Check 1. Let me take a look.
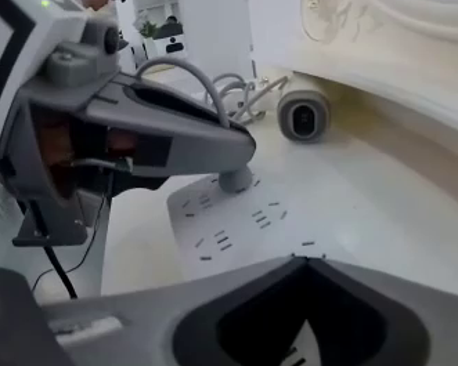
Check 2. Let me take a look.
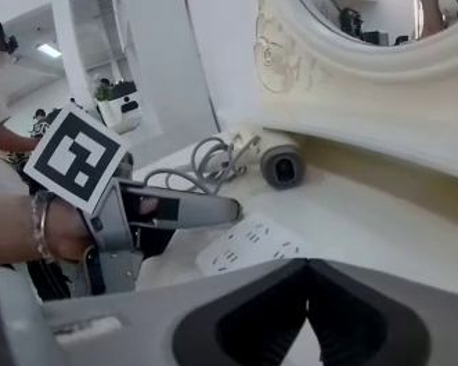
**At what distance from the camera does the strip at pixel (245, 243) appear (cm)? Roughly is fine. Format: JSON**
{"estimate_cm": 22}

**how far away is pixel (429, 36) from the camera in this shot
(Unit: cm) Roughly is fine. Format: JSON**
{"estimate_cm": 13}

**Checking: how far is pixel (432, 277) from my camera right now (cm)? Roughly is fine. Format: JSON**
{"estimate_cm": 12}

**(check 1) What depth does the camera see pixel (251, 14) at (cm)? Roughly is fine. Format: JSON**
{"estimate_cm": 71}

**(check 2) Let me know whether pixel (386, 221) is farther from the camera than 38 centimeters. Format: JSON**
{"estimate": false}

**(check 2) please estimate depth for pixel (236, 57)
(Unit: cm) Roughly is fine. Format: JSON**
{"estimate_cm": 58}

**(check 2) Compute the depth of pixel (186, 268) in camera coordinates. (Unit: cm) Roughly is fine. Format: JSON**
{"estimate_cm": 25}

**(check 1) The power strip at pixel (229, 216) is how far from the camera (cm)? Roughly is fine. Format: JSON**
{"estimate_cm": 16}

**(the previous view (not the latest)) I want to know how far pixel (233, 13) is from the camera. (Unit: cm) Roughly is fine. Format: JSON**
{"estimate_cm": 72}

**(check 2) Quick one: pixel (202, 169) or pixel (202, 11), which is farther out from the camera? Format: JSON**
{"estimate": "pixel (202, 11)"}

